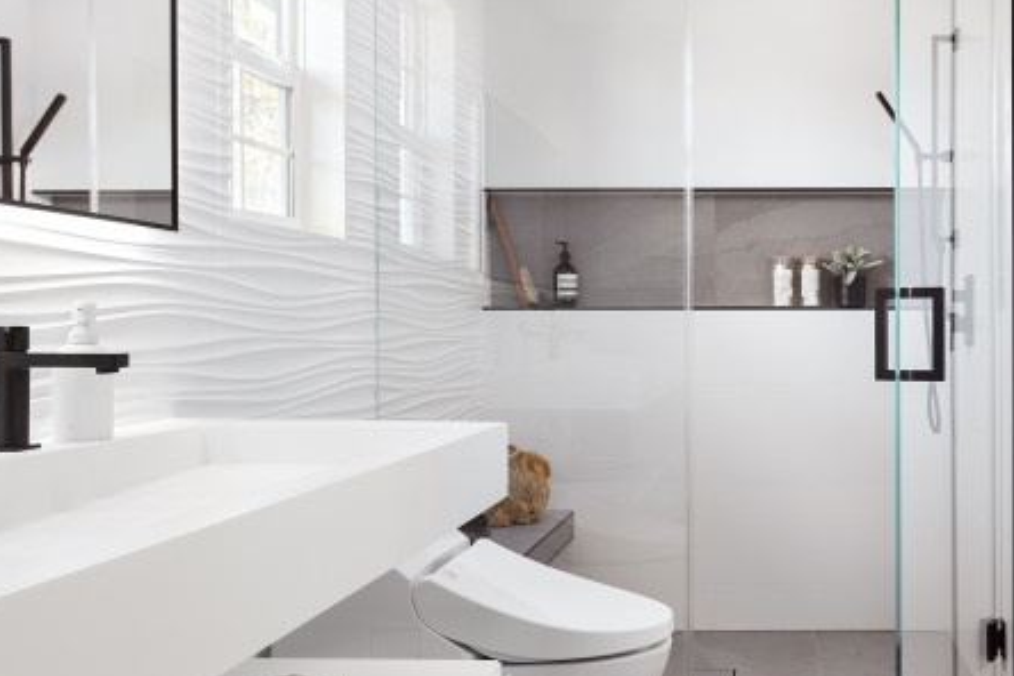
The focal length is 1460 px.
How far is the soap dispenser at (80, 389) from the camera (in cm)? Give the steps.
Endpoints: (88, 301), (81, 443)
Real size ~ 18.5 cm
Size in the image = sqrt((88 - 81)**2 + (443 - 301)**2) = 142 px
Depth = focal length * real size / size in the image = 1460 * 18.5 / 142 = 190.2 cm
